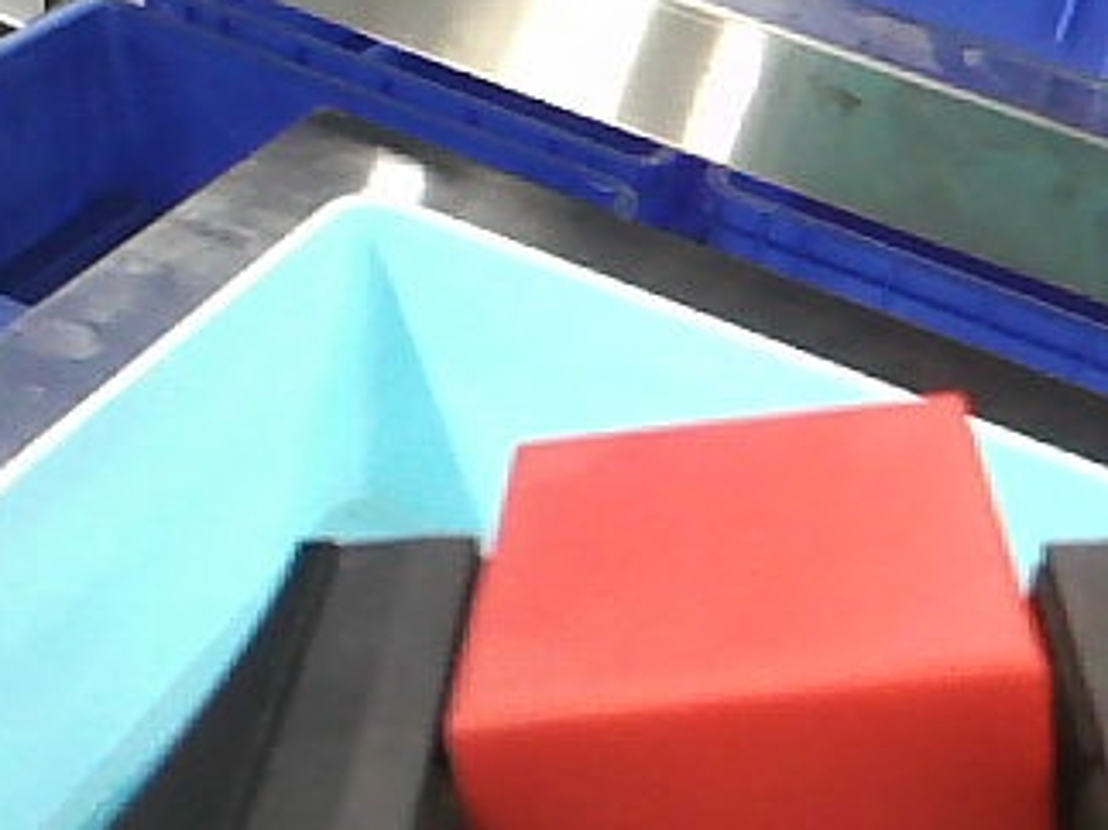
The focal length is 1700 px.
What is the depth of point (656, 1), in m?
0.58
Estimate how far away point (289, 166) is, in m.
0.64
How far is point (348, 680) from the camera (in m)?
0.10
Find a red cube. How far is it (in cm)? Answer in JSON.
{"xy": [746, 732], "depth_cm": 9.2}
